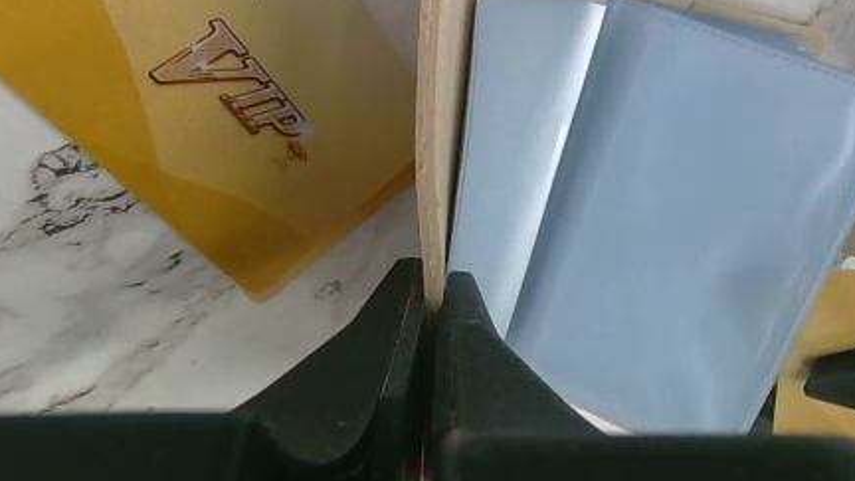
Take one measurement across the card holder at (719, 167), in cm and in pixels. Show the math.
Real span ≈ 5.7 cm
Edge pixels: (553, 185), (822, 278)
Span in pixels = √((822 − 553)² + (278 − 185)²) = 285 px
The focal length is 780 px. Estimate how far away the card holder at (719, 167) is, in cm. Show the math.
Distance = focal length × real span ÷ span in pixels = 780 × 5.7 ÷ 285 = 15.6 cm
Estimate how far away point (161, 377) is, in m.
0.16
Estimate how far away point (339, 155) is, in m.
0.16
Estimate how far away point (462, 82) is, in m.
0.13
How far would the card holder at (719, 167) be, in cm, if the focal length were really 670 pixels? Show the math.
Distance = focal length × real span ÷ span in pixels = 670 × 5.7 ÷ 285 = 13.4 cm
